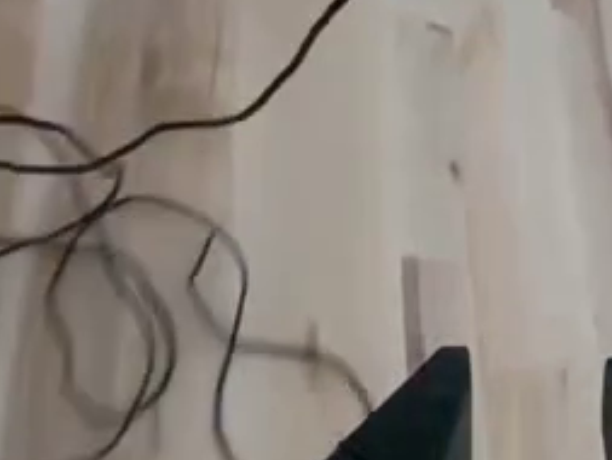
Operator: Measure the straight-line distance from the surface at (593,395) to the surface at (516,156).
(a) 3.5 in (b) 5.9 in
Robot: (b) 5.9 in
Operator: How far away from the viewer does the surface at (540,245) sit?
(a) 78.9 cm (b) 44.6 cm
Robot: (b) 44.6 cm
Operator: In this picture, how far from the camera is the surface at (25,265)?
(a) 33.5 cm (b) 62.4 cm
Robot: (a) 33.5 cm
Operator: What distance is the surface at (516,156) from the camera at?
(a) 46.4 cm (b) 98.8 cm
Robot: (a) 46.4 cm
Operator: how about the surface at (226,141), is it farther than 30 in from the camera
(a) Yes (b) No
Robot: (b) No
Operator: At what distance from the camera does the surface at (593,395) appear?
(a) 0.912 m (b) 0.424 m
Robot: (b) 0.424 m
